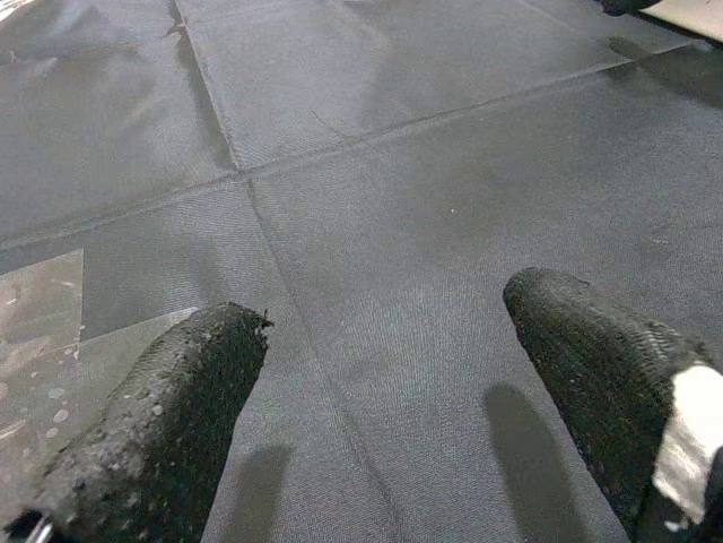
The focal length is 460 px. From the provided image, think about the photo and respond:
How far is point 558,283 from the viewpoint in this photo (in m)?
0.09

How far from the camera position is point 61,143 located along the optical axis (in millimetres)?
248

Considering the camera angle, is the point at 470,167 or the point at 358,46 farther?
the point at 358,46

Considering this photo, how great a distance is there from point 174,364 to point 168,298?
117mm

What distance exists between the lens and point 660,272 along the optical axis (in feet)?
0.55

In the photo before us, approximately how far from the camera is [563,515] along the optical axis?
0.12 m

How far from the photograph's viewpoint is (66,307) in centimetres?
17.8

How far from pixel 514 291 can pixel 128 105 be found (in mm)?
258

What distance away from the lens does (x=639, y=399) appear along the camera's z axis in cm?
6.4

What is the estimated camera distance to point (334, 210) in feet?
0.66

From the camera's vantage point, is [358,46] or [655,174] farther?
[358,46]

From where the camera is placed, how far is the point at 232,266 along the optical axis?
0.608 feet

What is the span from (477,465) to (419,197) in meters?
0.11

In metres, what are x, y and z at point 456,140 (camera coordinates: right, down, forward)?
(0.045, -0.065, 0.226)

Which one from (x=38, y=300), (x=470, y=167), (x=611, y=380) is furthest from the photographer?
(x=470, y=167)

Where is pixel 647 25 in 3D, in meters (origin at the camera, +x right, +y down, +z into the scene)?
(0.174, -0.153, 0.286)

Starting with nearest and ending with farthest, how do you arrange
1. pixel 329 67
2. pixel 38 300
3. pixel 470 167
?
pixel 38 300
pixel 470 167
pixel 329 67

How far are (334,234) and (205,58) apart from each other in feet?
0.60

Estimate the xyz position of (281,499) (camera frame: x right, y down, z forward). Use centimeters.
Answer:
(-2.3, 6.2, 13.0)

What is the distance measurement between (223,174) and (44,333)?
0.10m

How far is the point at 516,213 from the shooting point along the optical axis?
0.631ft

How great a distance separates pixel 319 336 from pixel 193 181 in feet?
0.36
